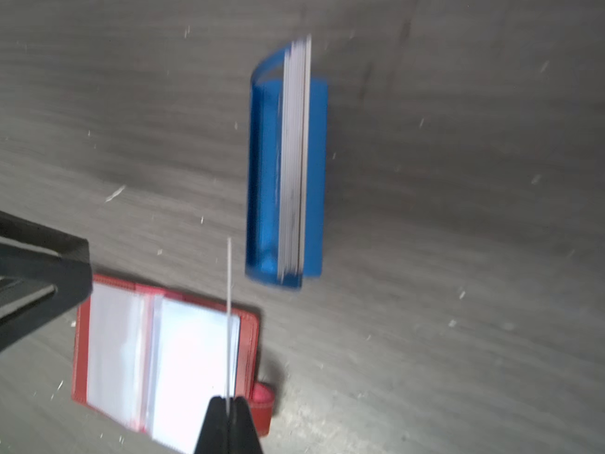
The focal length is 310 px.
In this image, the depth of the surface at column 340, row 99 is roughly 0.185 metres.
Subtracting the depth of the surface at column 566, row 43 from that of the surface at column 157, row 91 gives 0.054 metres.
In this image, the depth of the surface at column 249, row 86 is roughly 0.198 metres.
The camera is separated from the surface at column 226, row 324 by 0.199 metres.
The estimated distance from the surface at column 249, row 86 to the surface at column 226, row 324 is 0.145 metres.
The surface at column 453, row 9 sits 0.172 metres from the camera.
